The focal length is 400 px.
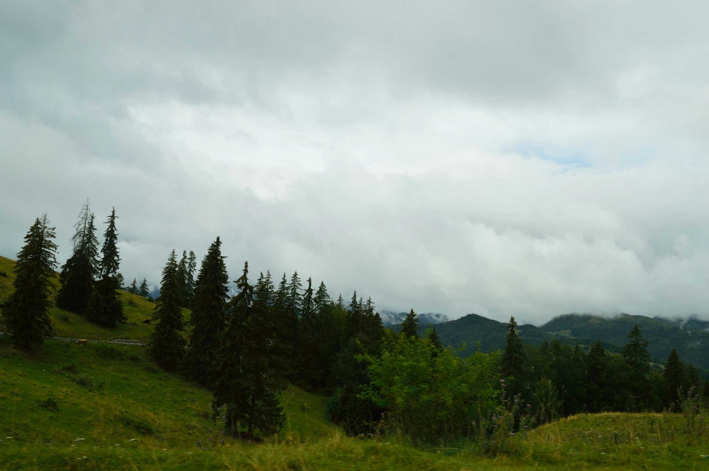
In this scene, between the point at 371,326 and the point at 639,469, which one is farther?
the point at 371,326

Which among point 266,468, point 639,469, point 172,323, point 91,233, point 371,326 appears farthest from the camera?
point 371,326

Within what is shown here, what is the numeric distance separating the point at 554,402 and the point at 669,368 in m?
70.3

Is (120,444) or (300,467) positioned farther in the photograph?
(120,444)

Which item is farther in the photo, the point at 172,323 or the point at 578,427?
the point at 172,323

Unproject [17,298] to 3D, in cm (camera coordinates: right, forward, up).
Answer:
(-3231, 3872, -600)

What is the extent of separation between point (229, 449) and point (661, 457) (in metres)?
6.72

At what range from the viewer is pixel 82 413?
2588 cm

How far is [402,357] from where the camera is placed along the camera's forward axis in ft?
32.0

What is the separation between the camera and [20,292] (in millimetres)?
38688

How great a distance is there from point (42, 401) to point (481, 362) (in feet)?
93.8

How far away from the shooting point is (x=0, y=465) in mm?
4848

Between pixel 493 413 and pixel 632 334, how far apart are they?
76.5m

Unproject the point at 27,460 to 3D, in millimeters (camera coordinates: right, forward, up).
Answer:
(-4053, 5004, -2790)

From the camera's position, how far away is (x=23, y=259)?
39.2 m

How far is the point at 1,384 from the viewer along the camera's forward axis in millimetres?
26188

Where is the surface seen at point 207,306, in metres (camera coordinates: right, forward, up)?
(-16.33, 45.03, -7.92)

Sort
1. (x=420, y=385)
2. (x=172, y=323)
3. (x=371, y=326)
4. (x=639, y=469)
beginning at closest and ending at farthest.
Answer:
(x=639, y=469) → (x=420, y=385) → (x=172, y=323) → (x=371, y=326)

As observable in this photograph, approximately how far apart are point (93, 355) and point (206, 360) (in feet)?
39.2

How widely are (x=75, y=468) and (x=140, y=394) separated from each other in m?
38.4

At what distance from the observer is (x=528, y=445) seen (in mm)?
6777

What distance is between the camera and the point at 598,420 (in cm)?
2062

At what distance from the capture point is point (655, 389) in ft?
235
